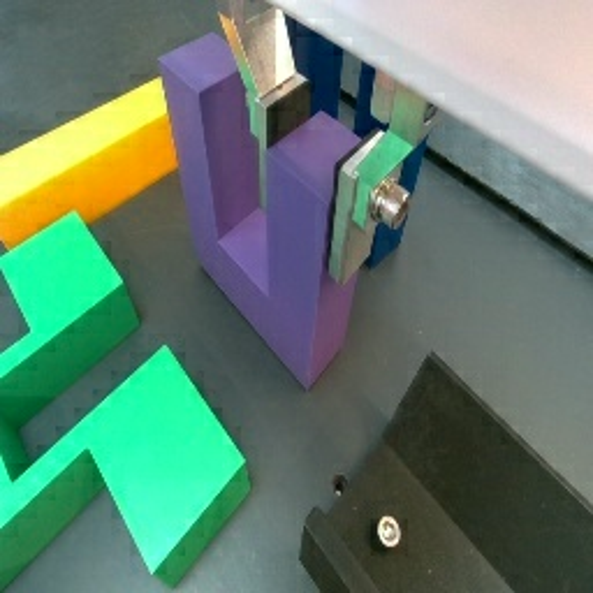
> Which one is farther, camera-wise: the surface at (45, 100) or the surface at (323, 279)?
surface at (45, 100)
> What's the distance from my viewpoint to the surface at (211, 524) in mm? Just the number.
154
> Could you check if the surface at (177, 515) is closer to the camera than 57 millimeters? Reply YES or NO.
NO.
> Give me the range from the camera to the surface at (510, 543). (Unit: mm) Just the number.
149
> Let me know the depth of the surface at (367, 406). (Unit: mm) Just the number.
195
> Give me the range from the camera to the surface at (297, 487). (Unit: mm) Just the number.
174
